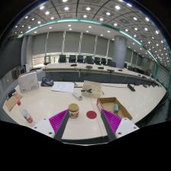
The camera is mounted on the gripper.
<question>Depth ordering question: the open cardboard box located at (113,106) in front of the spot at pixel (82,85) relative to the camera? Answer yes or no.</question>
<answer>yes</answer>
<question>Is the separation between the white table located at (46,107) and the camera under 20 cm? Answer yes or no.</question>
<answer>no</answer>
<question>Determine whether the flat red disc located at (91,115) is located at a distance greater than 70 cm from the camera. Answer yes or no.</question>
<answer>no</answer>
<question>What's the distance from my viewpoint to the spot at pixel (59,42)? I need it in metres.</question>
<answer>approximately 3.995 m</answer>
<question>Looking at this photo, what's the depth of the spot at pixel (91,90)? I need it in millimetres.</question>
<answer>approximately 763 mm</answer>
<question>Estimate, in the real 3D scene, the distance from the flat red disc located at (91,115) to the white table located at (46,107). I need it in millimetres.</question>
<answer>approximately 428 mm</answer>
